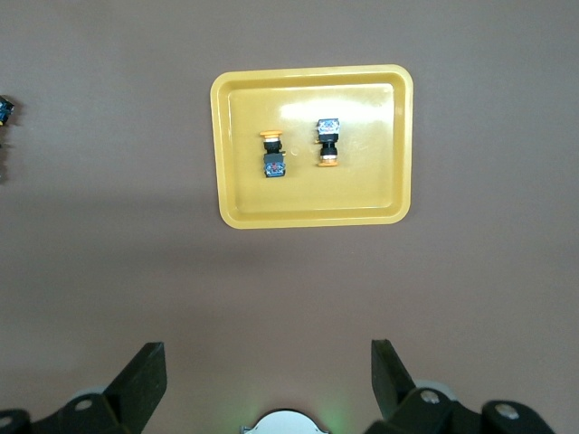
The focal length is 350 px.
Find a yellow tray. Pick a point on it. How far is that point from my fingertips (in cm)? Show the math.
Where the fingertips would meet: at (268, 345), depth ≈ 16.4 cm
Yellow tray: at (365, 190), depth ≈ 63.0 cm
Forward = object depth - fingertip depth = 63.0 - 16.4 = 46.6 cm
Right of the fingertips ≈ 14.3 cm
Down from the fingertips ≈ -11.0 cm
Distance = √(forward² + right² + down²) = √(46.6² + 14.3² + (-11.0)²) = 50.0 cm
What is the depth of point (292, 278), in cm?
66.5
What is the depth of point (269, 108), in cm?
60.5
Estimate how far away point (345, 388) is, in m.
0.71
